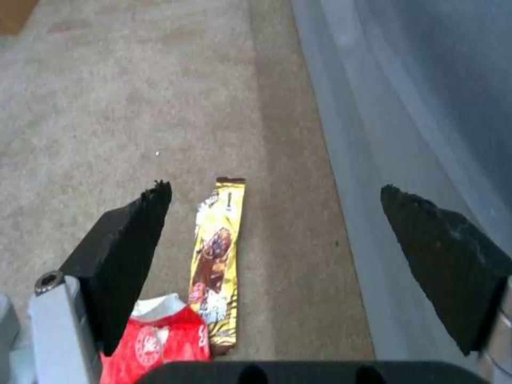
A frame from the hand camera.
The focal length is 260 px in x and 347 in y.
**Question:** How wide do my fingers need to spread to hold the gold wrapper? Measure in metres. Number only.
**Answer:** 0.069

**Question:** What depth would a depth sensor at the camera report for the gold wrapper? Measure in metres. Number only.
**Answer:** 0.377

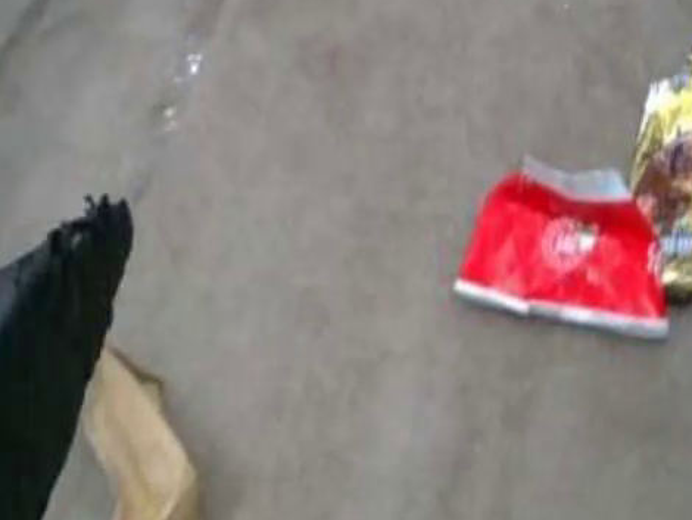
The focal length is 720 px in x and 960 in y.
**Question:** What depth would a depth sensor at the camera report for the red packet? Measure in metres. Number only.
**Answer:** 0.579

